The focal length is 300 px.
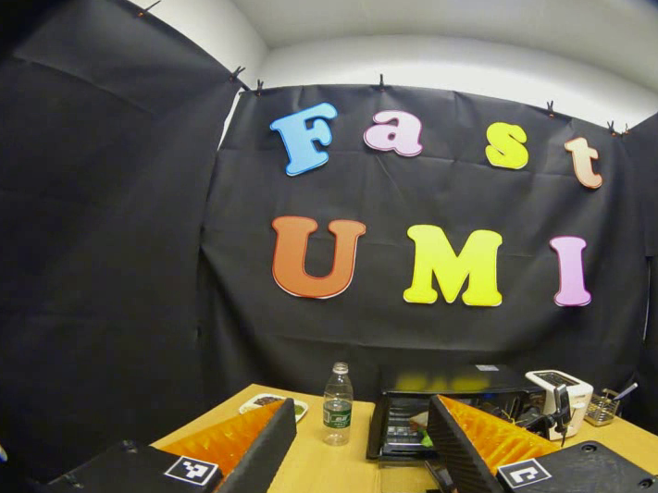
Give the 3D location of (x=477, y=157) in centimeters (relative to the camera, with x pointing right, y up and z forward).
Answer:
(54.4, 39.9, 97.8)

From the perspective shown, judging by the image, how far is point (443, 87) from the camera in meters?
1.16

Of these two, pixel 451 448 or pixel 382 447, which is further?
pixel 382 447

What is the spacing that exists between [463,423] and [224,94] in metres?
1.29

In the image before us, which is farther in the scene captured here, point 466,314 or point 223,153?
point 223,153

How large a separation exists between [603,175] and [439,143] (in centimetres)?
77.8

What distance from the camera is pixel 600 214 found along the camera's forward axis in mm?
799

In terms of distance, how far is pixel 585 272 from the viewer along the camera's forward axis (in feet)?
2.56

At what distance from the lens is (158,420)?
68.9 cm

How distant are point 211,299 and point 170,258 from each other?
8.90 inches

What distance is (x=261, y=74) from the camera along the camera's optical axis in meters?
1.47

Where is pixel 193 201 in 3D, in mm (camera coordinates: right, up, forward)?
(-464, 182, 930)

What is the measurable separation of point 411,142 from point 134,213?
977 mm

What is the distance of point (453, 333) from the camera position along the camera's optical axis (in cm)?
85.1

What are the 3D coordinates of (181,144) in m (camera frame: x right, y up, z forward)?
(-0.507, 0.398, 0.864)

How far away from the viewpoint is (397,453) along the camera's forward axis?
422mm

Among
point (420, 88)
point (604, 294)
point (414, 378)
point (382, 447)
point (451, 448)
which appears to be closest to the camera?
point (451, 448)

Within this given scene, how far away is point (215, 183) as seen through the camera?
1.04 metres

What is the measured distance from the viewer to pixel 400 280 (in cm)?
92.4

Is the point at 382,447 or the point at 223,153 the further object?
the point at 223,153

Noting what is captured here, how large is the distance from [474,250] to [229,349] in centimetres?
93.2

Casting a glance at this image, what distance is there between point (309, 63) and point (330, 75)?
0.22m

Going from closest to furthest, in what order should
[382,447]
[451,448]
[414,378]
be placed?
[451,448] < [382,447] < [414,378]
